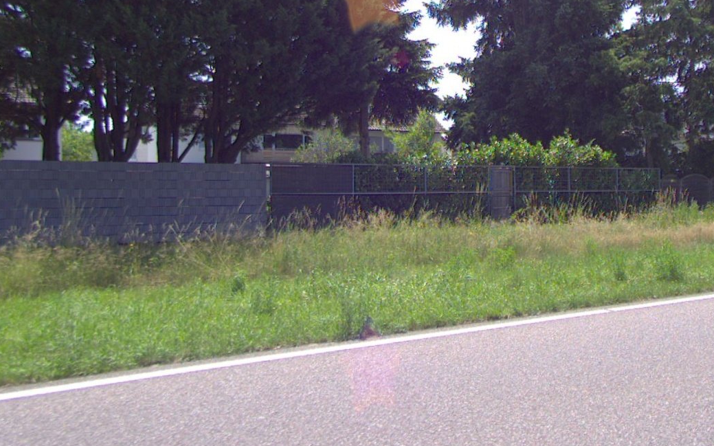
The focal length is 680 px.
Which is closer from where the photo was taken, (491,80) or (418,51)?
(418,51)

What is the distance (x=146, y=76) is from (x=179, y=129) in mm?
7865

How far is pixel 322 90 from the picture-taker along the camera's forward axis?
634 inches

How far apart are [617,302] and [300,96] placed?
1047cm

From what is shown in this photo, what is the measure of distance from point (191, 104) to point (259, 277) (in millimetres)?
10644

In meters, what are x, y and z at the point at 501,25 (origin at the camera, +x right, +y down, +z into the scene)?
(7.82, -10.21, 35.43)

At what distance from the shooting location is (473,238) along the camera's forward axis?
1205cm

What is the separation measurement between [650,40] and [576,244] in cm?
2059

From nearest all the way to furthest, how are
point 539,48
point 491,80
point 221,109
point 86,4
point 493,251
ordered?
point 493,251 → point 86,4 → point 221,109 → point 539,48 → point 491,80

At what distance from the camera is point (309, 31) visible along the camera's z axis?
14788 millimetres

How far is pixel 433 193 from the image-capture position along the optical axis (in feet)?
65.9

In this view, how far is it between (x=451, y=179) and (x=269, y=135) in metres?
6.11

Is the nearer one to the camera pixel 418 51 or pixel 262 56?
pixel 262 56

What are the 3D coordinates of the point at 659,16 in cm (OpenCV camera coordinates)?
(1174, -769, 2507)

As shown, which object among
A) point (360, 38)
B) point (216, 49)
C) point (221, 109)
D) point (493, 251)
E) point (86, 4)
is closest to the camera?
point (493, 251)

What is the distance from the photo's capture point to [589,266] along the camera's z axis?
387 inches

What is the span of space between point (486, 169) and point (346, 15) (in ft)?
24.6

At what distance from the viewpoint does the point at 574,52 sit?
88.4 ft

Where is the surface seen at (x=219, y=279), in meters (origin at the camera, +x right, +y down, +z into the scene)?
(-1.72, 0.67, 8.78)

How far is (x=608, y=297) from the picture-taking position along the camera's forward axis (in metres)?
7.98

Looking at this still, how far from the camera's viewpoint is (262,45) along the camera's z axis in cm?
1380

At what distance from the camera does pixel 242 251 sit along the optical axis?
10472 mm

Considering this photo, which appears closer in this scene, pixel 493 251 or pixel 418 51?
pixel 493 251
